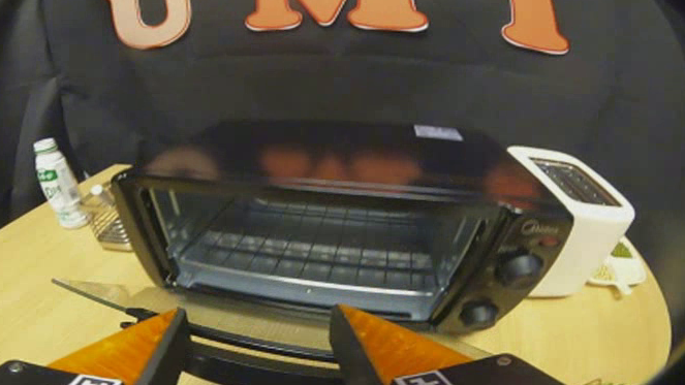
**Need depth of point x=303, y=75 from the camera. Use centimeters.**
66.7 centimeters

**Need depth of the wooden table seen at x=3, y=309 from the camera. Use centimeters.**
26.4 centimeters

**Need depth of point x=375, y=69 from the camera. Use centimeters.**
63.7 centimeters

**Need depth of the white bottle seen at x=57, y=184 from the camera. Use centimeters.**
41.5 centimeters

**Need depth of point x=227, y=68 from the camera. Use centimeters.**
68.4 centimeters

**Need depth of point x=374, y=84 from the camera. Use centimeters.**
65.2 centimeters

